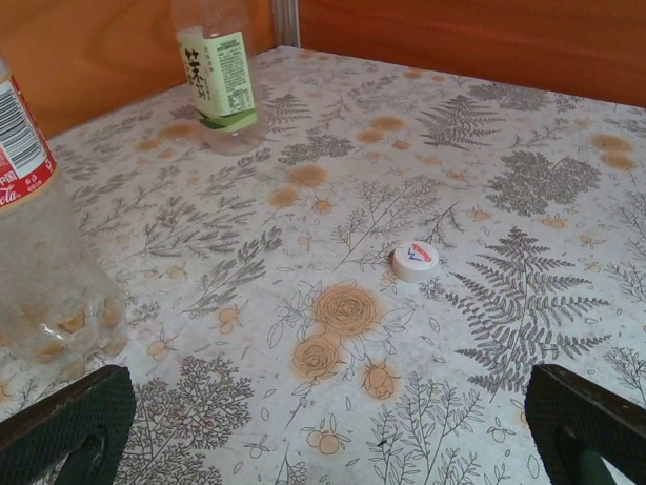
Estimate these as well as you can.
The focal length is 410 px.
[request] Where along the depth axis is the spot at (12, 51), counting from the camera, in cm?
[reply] 47.5
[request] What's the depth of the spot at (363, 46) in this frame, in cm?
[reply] 71.9
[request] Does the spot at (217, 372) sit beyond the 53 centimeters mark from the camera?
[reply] No.
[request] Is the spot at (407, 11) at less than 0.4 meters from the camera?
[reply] No.
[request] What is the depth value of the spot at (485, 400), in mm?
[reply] 220
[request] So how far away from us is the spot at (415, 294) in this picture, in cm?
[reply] 28.0
